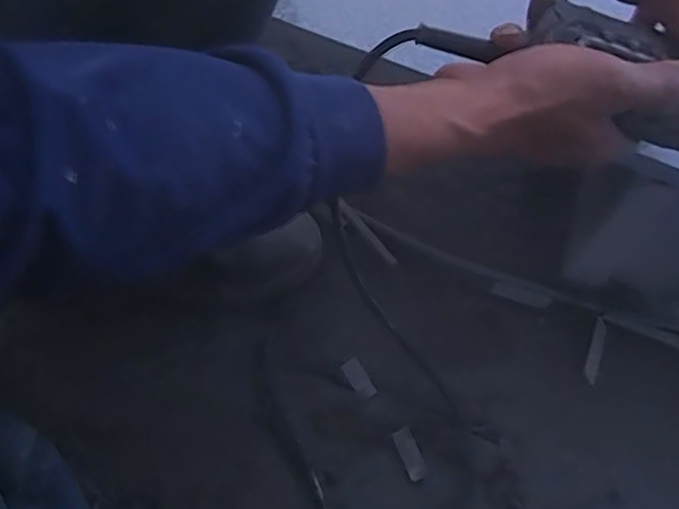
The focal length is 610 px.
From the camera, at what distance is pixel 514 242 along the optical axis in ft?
2.155

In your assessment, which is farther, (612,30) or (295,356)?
(295,356)

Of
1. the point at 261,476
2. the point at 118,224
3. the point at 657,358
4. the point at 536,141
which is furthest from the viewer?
the point at 657,358

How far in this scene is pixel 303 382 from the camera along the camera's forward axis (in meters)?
0.569

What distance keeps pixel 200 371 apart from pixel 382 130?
0.343 metres

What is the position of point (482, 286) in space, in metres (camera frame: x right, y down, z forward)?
(0.148, 0.033, 0.633)

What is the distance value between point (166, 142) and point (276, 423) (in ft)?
1.186

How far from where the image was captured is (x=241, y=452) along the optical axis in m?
0.540

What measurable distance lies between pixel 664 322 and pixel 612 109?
35.6 cm

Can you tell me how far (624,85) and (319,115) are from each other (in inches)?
6.10

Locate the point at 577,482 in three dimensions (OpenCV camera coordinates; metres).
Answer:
(0.211, 0.203, 0.545)

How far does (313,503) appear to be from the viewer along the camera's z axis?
1.732 ft

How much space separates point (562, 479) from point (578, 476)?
0.015 meters

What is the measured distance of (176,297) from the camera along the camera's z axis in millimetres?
562

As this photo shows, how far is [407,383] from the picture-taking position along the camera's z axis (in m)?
0.573

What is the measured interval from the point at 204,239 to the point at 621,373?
469mm

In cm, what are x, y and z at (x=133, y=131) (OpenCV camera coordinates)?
(-8.4, -5.0, 25.0)

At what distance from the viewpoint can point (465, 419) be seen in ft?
1.831

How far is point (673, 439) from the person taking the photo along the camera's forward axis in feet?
1.839

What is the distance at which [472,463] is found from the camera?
1.777ft

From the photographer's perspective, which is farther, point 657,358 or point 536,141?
point 657,358

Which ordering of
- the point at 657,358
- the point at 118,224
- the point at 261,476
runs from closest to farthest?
the point at 118,224, the point at 261,476, the point at 657,358

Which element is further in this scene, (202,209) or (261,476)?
(261,476)
